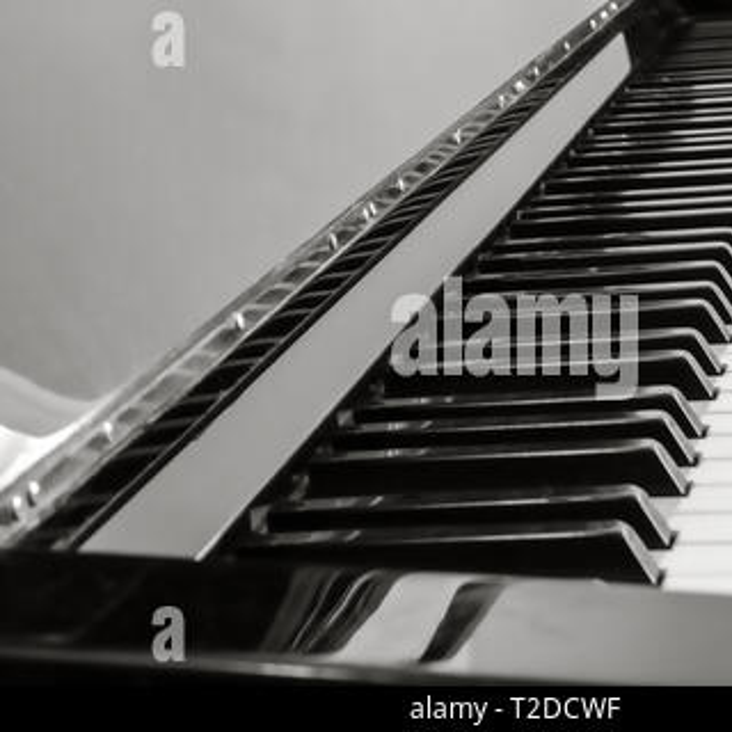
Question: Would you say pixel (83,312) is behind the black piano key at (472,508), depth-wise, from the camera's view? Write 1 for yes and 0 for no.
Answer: 0

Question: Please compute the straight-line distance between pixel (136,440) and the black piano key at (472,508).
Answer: 9.6 centimeters

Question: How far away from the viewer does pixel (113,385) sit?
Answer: 52.5 centimeters

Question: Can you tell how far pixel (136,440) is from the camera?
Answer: 53.8 centimeters

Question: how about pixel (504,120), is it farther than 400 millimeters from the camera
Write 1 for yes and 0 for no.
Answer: 1

